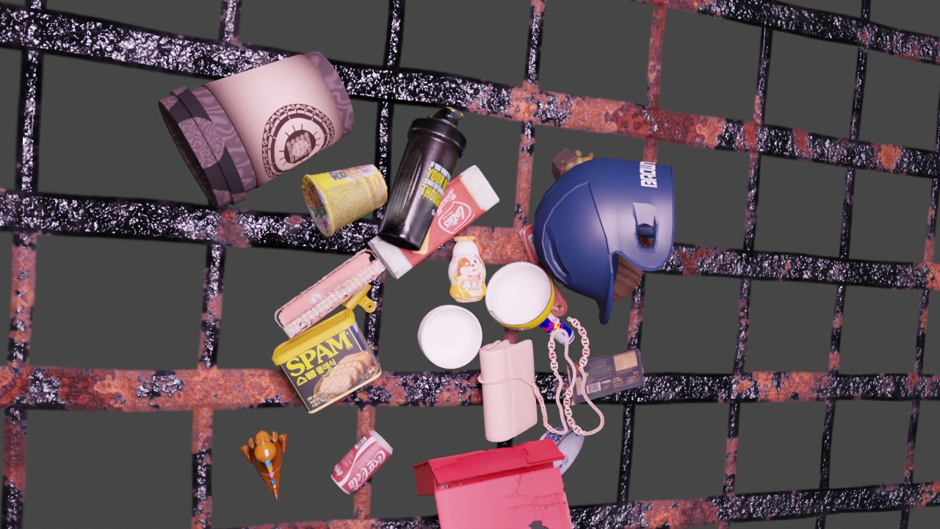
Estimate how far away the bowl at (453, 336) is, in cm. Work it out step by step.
Edge pixels: (417, 336), (482, 336)
True size across the line of sight: about 10.9 cm
Apparent size = 482 - 417 = 65 px
Focal length: about 670 px
Depth = focal length * true size / apparent size = 670 * 10.9 / 65 = 112.4 cm
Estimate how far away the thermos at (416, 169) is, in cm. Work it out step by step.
Edge pixels: (451, 107), (391, 244)
True size across the line of sight: about 23.5 cm
Apparent size = sqrt((451 - 391)^2 + (244 - 107)^2) = 150 px
Depth = focal length * true size / apparent size = 670 * 23.5 / 150 = 105.0 cm
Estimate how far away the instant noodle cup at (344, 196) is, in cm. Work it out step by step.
Edge pixels: (309, 212), (380, 171)
True size across the line of sight: about 12.6 cm
Apparent size = sqrt((380 - 309)^2 + (212 - 171)^2) = 82 px
Depth = focal length * true size / apparent size = 670 * 12.6 / 82 = 103.0 cm
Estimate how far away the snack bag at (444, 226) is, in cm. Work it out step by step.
Edge pixels: (381, 263), (489, 182)
True size across the line of sight: about 22.3 cm
Apparent size = sqrt((489 - 381)^2 + (263 - 182)^2) = 135 px
Depth = focal length * true size / apparent size = 670 * 22.3 / 135 = 110.7 cm
